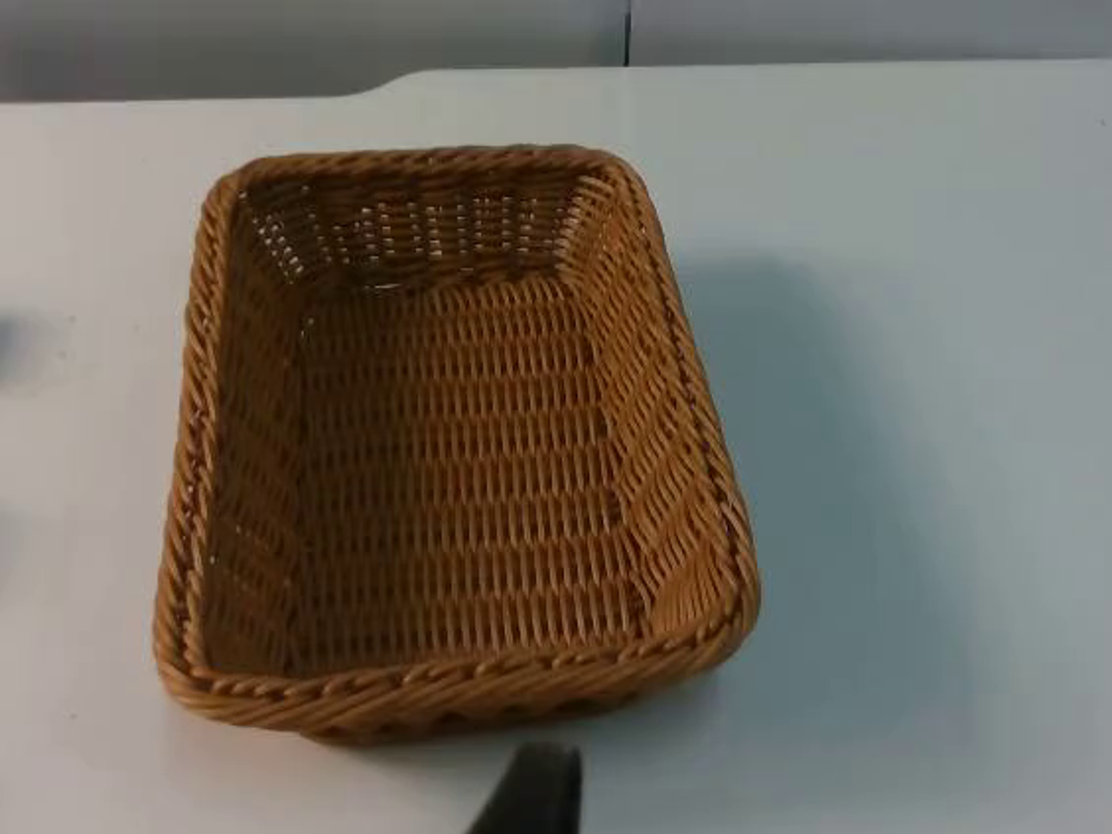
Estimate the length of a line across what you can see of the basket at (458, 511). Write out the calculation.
True size ~ 19.7 cm
Edges: (176, 453), (720, 432)
Size in pixels = sqrt((720 - 176)**2 + (453 - 432)**2) = 544 px
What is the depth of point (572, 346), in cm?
56.6
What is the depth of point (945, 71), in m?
0.76
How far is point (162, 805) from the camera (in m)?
0.41
